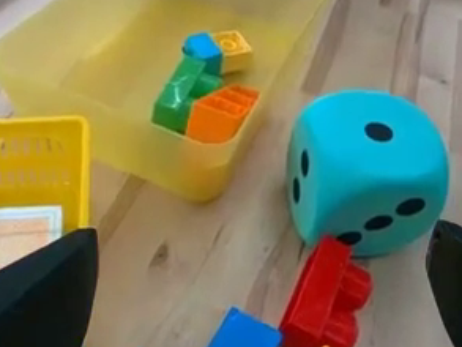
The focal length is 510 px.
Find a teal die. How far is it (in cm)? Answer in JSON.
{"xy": [368, 153], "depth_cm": 29.0}
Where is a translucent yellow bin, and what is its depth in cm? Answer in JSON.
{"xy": [84, 63], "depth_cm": 45.0}
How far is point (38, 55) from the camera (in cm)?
40.8
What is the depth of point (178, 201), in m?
0.356
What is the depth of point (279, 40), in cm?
49.2
